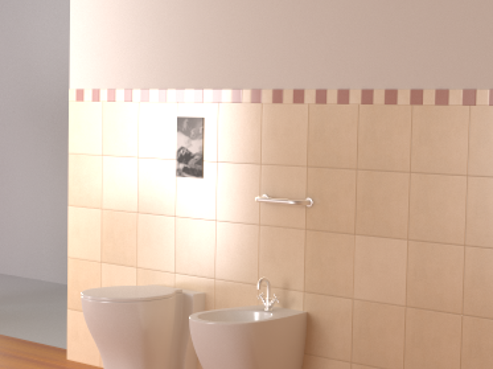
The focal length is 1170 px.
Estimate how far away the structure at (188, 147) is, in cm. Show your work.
Endpoints: (190, 116), (189, 176)
True span ≈ 27.7 cm
Span in pixels = √((190 − 189)² + (176 − 116)²) = 60 px
Distance from the camera = focal length × true span / span in pixels = 1170 × 27.7 / 60 = 540.1 cm
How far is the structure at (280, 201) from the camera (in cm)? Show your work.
Endpoints: (254, 199), (313, 203)
True span ≈ 25.1 cm
Span in pixels = √((313 − 254)² + (203 − 199)²) = 59 px
Distance from the camera = focal length × true span / span in pixels = 1170 × 25.1 / 59 = 497.7 cm
